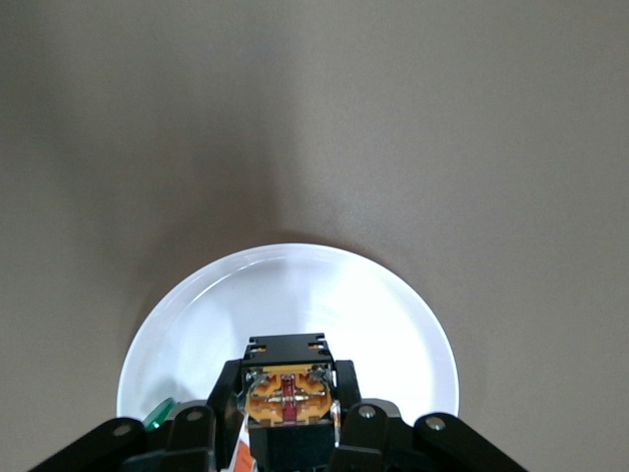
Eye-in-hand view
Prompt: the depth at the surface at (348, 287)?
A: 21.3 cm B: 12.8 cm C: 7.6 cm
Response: A

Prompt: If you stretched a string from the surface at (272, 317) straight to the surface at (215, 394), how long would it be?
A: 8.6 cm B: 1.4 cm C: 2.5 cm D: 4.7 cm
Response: A

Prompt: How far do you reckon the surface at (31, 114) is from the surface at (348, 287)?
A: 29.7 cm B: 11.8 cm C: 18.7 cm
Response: C

